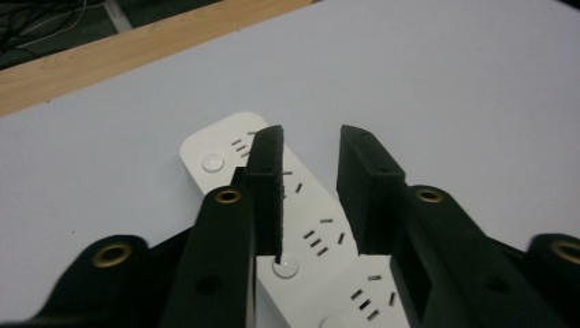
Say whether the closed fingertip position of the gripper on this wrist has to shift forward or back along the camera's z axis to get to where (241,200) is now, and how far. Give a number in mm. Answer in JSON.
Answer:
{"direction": "back", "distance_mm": 31}

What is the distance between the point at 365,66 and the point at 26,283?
33.2 centimetres

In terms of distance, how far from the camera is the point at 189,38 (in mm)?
348

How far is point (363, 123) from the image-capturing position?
271mm

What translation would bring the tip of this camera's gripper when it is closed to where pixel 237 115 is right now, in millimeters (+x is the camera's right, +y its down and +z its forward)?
(-45, -33, 121)

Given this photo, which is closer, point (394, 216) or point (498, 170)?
point (394, 216)

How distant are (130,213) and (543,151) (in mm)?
347

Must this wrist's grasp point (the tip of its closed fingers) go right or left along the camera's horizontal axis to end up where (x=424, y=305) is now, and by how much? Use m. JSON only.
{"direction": "right", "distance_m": 0.025}

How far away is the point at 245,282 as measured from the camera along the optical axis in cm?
5.3

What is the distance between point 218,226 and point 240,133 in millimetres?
158

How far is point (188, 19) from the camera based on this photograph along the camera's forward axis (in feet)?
1.219

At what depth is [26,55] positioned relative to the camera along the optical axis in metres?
1.230

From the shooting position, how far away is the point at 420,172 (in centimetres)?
24.4

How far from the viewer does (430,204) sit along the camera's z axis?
0.074m

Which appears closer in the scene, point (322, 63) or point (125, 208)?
point (125, 208)

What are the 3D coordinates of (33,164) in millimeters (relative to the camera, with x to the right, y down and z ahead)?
(-203, 0, 233)

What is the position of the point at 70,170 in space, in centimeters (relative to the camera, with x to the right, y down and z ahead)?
(-17.3, 0.5, 23.2)

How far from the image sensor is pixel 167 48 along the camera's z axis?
13.20 inches

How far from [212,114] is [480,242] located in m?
0.244

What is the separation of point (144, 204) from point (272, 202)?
0.559 ft

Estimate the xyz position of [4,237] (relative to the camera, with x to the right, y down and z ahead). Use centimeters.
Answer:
(-19.5, 5.0, 20.2)

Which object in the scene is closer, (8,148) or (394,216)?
(394,216)

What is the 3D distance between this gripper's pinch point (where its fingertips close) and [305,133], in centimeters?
15.6

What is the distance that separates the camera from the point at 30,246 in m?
0.199

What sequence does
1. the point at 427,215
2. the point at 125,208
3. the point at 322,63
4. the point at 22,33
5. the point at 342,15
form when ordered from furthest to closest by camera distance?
the point at 22,33 → the point at 342,15 → the point at 322,63 → the point at 125,208 → the point at 427,215

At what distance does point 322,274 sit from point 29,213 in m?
0.211

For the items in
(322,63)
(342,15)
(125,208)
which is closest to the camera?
(125,208)
